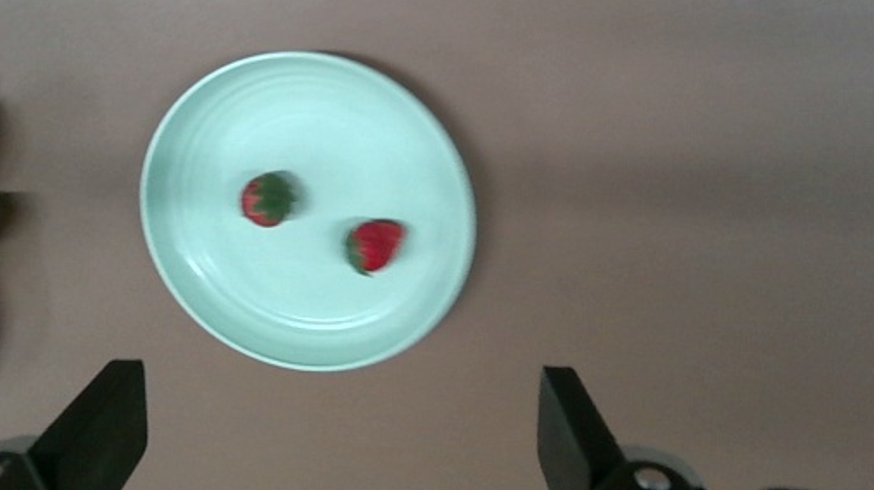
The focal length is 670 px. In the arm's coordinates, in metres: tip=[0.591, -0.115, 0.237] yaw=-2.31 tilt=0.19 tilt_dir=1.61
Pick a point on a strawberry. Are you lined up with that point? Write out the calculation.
Strawberry: pixel (373, 238)
Spot straight below the gripper: (422, 169)
Gap right in the picture ≈ -0.027 m
Gap up in the picture ≈ -0.040 m
Picture right, in the arm's axes = (cos(yaw), sin(yaw)) = (cos(-2.31), sin(-2.31)) = (-0.674, -0.739)
Picture up, in the arm's axes = (-sin(yaw), cos(yaw)) = (0.739, -0.674)
Move = gap right × picture right + gap up × picture up = -0.027 × (-0.674, -0.739) + (-0.040) × (0.739, -0.674) = (-0.011, 0.047) m
Target = tip + move = (0.591, -0.115) + (-0.011, 0.047) = (0.580, -0.068) m
Distance to move = √((-0.011)² + 0.047²) = 0.048 m
Lined up (within 0.02 m)? 0.048 ≥ 0.02, so no
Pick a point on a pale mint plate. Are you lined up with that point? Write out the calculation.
Pale mint plate: pixel (323, 118)
Spot straight below the gripper: (422, 169)
Gap right in the picture ≈ -0.058 m
Gap up in the picture ≈ 0.028 m
Picture right, in the arm's axes = (cos(yaw), sin(yaw)) = (cos(-2.31), sin(-2.31)) = (-0.674, -0.739)
Picture up, in the arm's axes = (-sin(yaw), cos(yaw)) = (0.739, -0.674)
Move = gap right × picture right + gap up × picture up = -0.058 × (-0.674, -0.739) + 0.028 × (0.739, -0.674) = (0.060, 0.024) m
Target = tip + move = (0.591, -0.115) + (0.060, 0.024) = (0.651, -0.091) m
Distance to move = √(0.060² + 0.024²) = 0.065 m
Lined up (within 0.02 m)? 0.065 ≥ 0.02, so no
